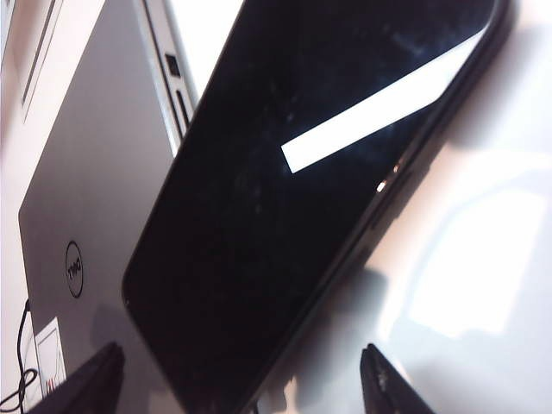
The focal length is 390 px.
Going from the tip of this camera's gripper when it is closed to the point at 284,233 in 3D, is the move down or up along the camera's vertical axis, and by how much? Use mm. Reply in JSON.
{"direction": "up", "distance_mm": 29}

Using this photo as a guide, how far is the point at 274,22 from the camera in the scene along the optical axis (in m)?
0.13

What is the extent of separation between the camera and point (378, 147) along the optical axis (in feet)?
0.33

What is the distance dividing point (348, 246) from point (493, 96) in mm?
52

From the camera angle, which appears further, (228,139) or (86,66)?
(86,66)

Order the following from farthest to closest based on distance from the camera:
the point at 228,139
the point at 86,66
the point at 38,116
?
the point at 38,116
the point at 86,66
the point at 228,139

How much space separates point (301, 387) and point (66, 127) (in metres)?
0.24

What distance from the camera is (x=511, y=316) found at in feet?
0.31

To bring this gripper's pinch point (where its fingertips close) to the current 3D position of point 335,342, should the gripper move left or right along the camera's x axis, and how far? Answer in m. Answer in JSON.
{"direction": "right", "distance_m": 0.028}

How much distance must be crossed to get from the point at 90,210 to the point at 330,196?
0.650 ft

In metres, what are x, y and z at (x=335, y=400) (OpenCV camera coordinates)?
(0.019, 0.067, 0.136)

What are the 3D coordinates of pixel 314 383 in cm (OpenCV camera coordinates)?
(1.2, 6.4, 14.3)

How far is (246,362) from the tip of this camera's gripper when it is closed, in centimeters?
3.5

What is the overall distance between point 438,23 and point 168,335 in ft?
0.46

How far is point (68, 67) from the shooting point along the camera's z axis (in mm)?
346

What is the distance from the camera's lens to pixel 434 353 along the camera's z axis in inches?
4.30

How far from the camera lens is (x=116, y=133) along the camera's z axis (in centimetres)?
21.7

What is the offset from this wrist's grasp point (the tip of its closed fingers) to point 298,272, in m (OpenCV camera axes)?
(0.014, -0.017, 0.020)

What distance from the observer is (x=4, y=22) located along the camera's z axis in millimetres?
533

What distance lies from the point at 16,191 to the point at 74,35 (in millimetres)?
297

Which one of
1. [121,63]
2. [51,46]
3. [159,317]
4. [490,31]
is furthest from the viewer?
[51,46]

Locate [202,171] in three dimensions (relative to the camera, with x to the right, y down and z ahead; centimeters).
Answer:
(-2.9, -1.3, 14.5)

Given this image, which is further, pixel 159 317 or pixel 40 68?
pixel 40 68

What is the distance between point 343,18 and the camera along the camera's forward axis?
0.358 feet

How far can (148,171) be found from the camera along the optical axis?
19.1 cm

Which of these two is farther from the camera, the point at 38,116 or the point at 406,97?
the point at 38,116
